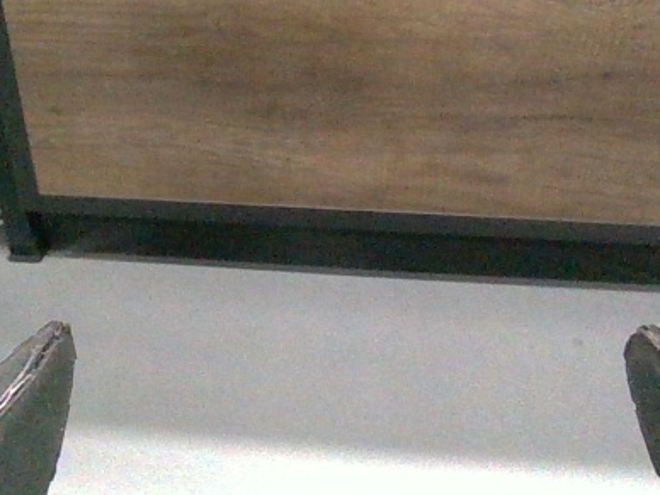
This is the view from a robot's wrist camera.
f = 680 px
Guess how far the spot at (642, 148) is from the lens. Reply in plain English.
Approximately 785 millimetres.
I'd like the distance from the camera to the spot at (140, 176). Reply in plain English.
833 millimetres.
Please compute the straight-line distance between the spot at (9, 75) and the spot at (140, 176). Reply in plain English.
Roughly 192 millimetres in a straight line.
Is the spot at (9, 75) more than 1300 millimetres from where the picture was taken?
no
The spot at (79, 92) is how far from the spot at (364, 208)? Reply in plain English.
They're about 371 millimetres apart.
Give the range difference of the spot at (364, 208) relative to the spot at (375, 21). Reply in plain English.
The spot at (364, 208) sits 150 millimetres further back.
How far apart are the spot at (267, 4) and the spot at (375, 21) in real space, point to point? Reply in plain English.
roughly 121 millimetres
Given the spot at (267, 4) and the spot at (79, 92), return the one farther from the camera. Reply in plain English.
The spot at (79, 92) is further away.
